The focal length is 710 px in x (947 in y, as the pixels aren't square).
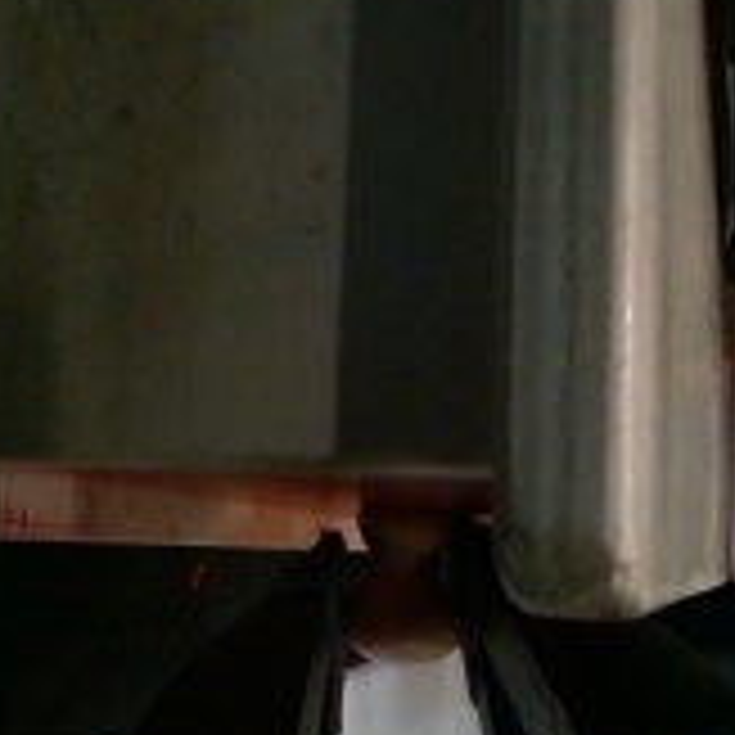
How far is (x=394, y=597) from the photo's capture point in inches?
4.97

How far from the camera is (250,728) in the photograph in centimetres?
7.9

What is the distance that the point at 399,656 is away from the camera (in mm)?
125

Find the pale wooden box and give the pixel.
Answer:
(164,178)

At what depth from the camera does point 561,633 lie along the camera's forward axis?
0.302 ft

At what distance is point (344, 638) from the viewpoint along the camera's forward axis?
12.2 cm

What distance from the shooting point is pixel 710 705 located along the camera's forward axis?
7.5 centimetres

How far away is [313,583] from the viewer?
113 millimetres

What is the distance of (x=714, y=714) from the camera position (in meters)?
0.074

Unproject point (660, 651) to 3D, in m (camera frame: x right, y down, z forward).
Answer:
(0.037, 0.027, 0.085)
